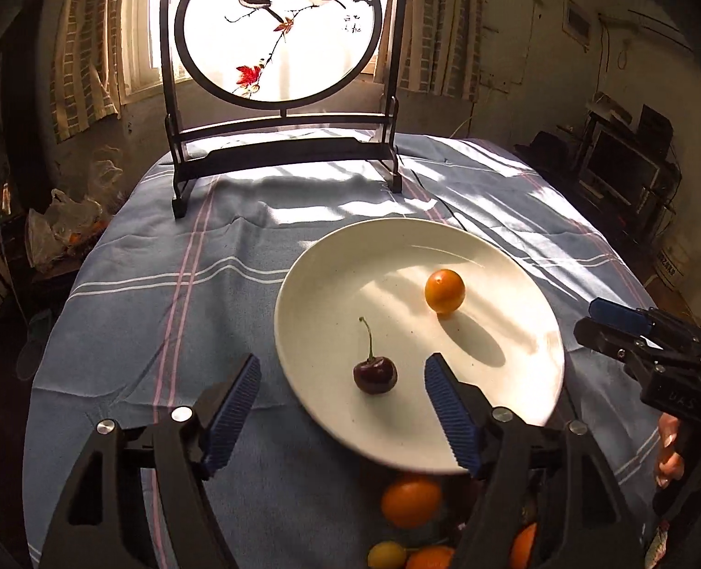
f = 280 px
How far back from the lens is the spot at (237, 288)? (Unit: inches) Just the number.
9.8

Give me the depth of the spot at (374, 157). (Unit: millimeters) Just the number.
458

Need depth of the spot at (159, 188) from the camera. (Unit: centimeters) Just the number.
39.3

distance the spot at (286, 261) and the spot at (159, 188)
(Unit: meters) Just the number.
0.314

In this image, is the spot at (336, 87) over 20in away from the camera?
No.

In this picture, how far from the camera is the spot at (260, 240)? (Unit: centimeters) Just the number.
32.1

